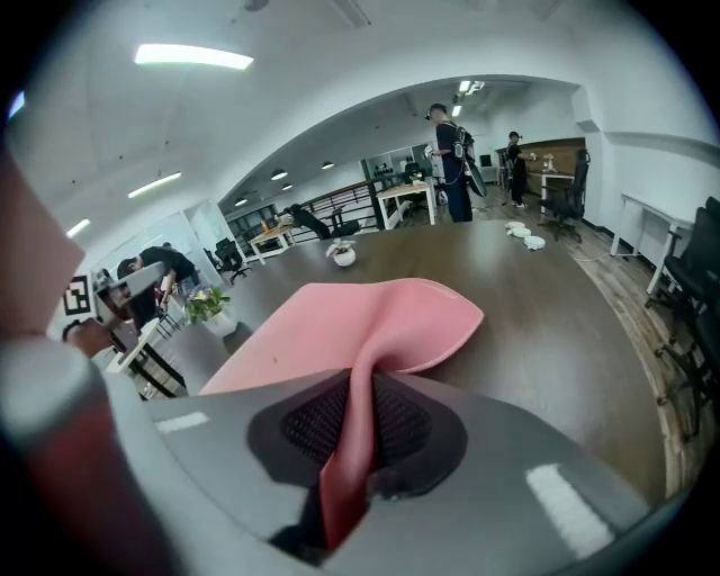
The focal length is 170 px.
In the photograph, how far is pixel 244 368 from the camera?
0.253 meters

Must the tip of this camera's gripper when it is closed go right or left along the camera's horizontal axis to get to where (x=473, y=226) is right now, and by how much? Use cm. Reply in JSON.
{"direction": "right", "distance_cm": 36.6}

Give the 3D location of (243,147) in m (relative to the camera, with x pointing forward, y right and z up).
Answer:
(2.404, -2.413, 2.740)

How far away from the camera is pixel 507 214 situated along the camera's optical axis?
2.397m

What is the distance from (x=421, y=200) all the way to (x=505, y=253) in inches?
163.23

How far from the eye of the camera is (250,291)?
57.3cm

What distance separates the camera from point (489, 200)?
3.252 metres

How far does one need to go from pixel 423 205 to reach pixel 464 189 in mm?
2389

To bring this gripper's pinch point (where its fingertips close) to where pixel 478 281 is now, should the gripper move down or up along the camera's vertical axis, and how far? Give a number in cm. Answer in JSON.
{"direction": "up", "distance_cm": 5.7}

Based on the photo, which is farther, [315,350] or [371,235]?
[371,235]

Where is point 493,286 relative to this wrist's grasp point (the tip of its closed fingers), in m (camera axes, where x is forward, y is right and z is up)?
(0.154, 0.240, 0.049)

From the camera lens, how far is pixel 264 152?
2.401 m

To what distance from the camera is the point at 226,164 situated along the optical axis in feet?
8.972

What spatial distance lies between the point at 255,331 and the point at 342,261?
11.24 inches

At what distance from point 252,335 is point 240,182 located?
14.963 ft

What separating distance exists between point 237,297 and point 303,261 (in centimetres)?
29.9

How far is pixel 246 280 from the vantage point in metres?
0.713

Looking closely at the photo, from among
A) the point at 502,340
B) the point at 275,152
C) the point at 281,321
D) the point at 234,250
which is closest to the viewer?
the point at 502,340

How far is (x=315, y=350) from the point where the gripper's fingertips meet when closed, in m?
0.176

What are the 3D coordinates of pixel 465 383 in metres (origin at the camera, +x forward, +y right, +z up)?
(0.158, 0.114, -0.112)

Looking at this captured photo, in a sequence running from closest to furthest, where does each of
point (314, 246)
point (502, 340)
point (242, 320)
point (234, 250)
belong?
point (502, 340) → point (242, 320) → point (314, 246) → point (234, 250)

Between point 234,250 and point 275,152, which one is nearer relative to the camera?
point 275,152

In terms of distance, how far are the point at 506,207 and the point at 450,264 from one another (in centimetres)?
392.4

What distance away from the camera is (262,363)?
0.256 m

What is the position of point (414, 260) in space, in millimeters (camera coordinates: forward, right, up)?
(415, 129, 60)

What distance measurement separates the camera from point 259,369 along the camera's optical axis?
0.246 m

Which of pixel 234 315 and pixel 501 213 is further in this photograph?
pixel 501 213
